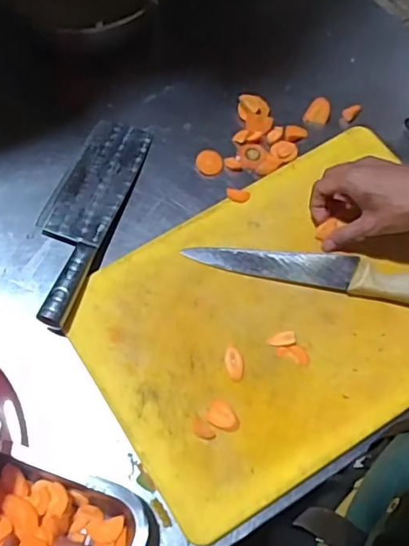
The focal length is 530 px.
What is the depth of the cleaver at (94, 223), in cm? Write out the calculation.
Edge pixels: (135, 127), (39, 321)
Actual size ≈ 25.1 cm
Size in the image = √((135 - 39)² + (321 - 127)²) = 216 px
Depth = focal length × actual size / size in the image = 530 × 25.1 / 216 = 61.6 cm
